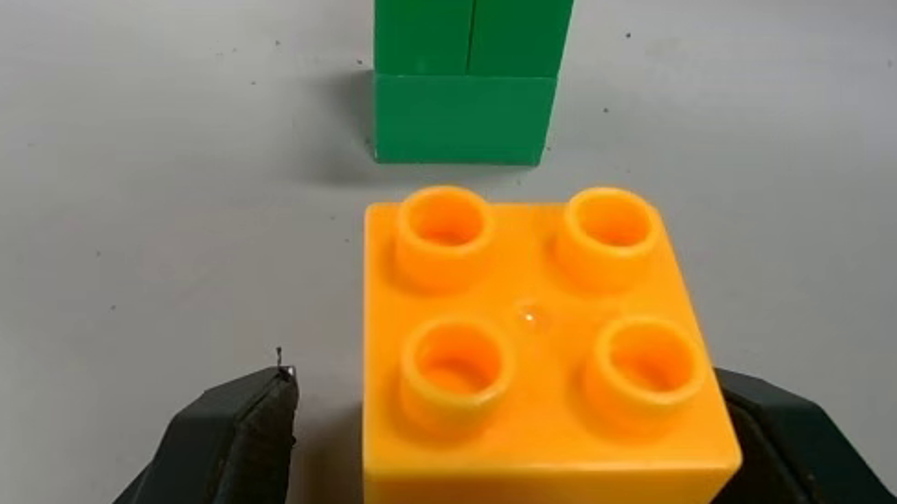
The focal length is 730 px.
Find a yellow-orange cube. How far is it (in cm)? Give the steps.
Location: (550, 440)
Edge pixels: (364, 399), (721, 399)
Size in the image = 721 - 364 = 357 px
Physical size ~ 3.3 cm
Depth = focal length * physical size / size in the image = 730 * 3.3 / 357 = 6.7 cm
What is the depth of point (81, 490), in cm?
9.8
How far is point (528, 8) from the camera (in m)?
0.116
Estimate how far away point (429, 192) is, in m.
0.078
